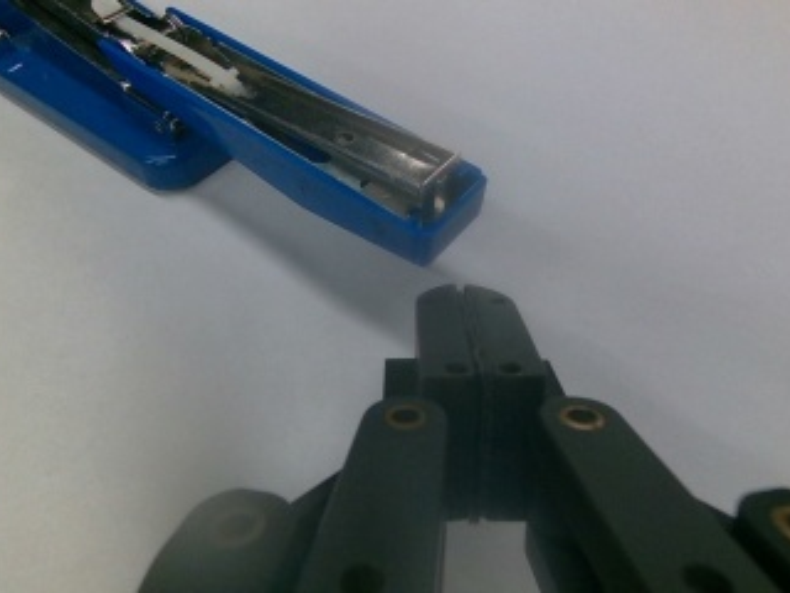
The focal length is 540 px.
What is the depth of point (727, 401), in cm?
12.8
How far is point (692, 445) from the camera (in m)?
0.12
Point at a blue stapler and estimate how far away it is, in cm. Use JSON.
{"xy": [166, 95], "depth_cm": 14.2}
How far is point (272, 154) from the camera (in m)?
0.12
